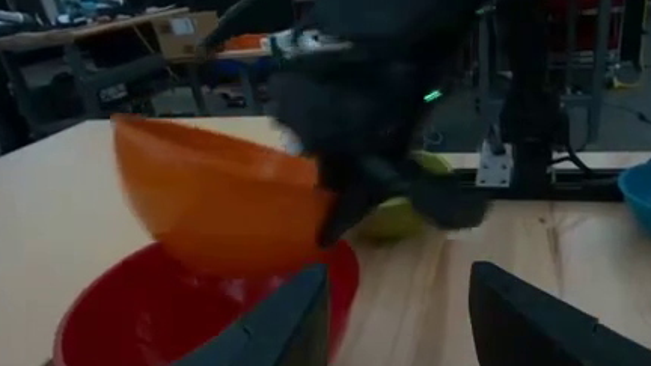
Prompt: Please tell me the depth of the surface at x=341, y=79 as seen from the camera. In centimetres, please.
Response: about 27.8 cm

Prompt: what is distance between the surface at x=458, y=56 and the surface at x=362, y=163
In centimetres, please.
Response: about 8.8 cm

Prompt: Is the surface at x=187, y=80 or is the surface at x=648, y=285 the farther one from the camera?
Response: the surface at x=187, y=80

Prompt: The surface at x=225, y=363 — depth in centimetres?
Response: about 6.2 cm

Prompt: How far off is the surface at x=458, y=56 from whoever took this picture in centimetres?
Response: about 29.3 cm

Prompt: Estimate the camera's range to the surface at x=362, y=163. In centimetres, please.
Response: about 30.7 cm

